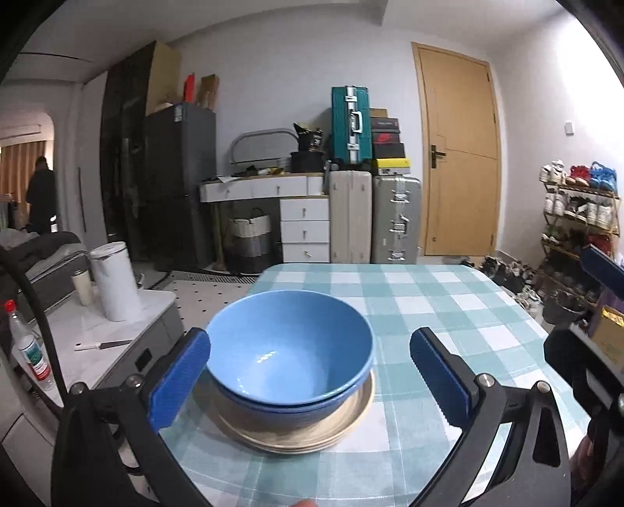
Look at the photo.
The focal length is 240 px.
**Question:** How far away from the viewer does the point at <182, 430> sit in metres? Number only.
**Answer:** 0.20

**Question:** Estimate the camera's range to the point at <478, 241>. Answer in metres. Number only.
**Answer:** 2.05

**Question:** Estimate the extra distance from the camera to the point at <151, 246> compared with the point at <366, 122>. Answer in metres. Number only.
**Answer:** 0.45

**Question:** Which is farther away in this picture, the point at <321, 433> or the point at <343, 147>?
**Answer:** point at <343, 147>

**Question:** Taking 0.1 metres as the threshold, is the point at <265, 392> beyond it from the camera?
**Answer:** Yes.

